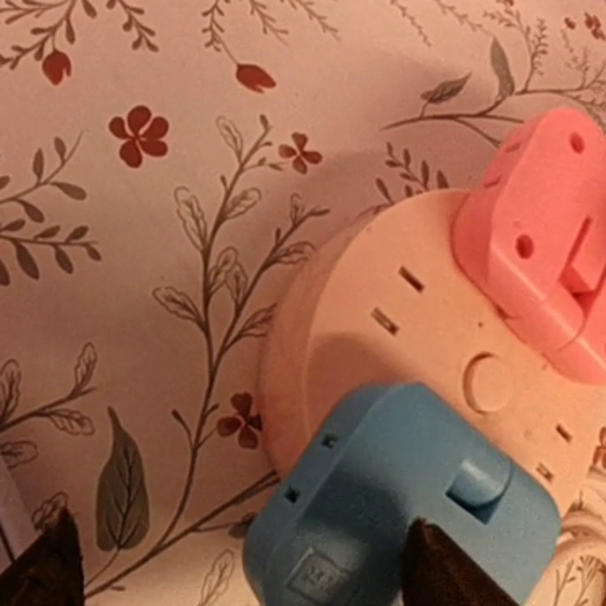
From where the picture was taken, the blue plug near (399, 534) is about 4 inches away.
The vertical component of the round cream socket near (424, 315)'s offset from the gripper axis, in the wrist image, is 1 inch up.
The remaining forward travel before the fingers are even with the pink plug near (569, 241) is 2 inches.
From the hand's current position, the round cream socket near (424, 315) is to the right.
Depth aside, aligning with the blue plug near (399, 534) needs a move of 1 inch right and 0 inches up.
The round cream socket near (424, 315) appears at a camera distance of 5 inches.
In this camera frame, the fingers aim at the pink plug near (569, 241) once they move up.
